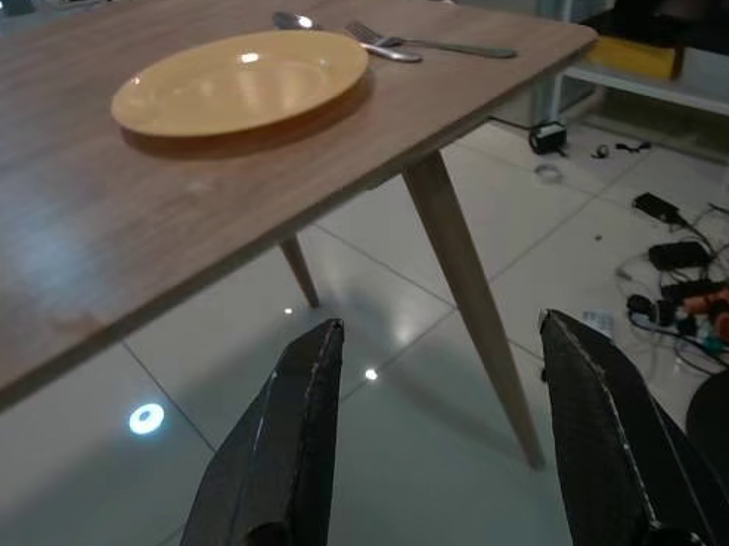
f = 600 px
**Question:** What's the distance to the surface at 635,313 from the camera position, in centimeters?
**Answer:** About 118.8 cm.

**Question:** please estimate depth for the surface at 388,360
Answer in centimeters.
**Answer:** About 120.8 cm.

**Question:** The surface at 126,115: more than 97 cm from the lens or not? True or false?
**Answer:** False.

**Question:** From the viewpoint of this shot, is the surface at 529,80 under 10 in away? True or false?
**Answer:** False.

